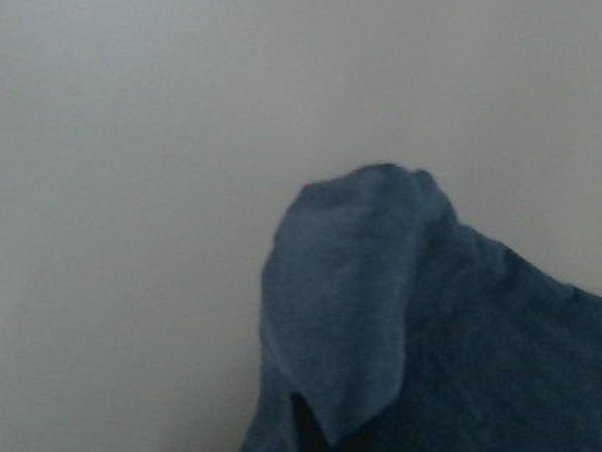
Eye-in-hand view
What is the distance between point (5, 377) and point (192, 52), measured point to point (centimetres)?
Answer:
12.7
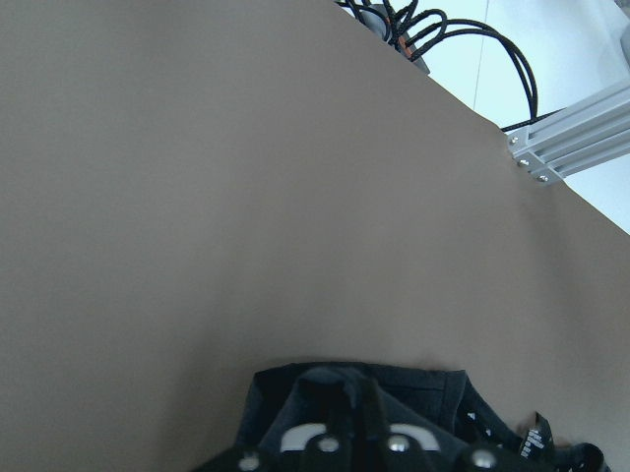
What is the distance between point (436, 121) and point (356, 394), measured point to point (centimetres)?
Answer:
35.0
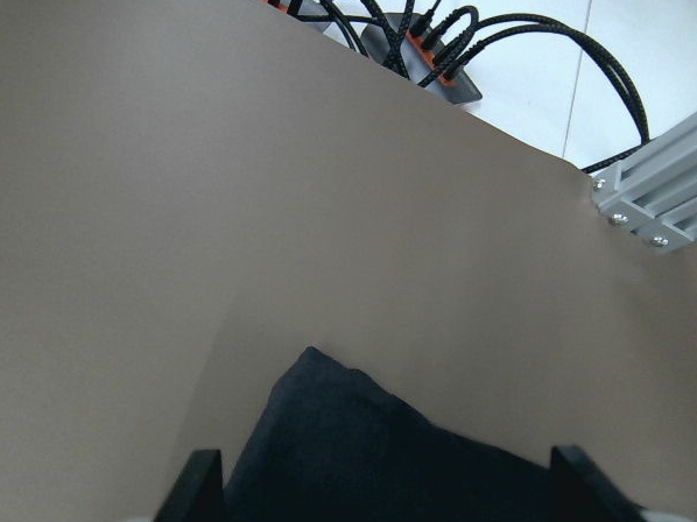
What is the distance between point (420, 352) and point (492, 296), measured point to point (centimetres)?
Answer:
6.2
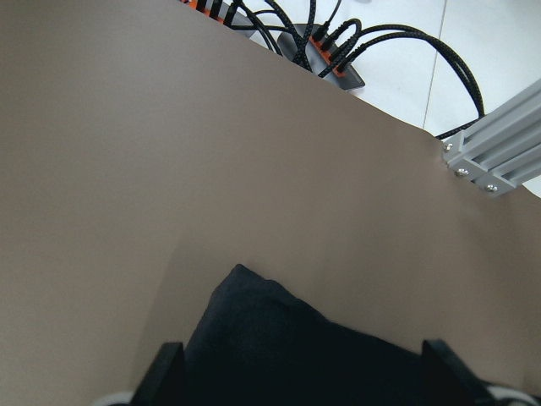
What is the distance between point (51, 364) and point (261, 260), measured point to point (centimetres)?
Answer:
13.4
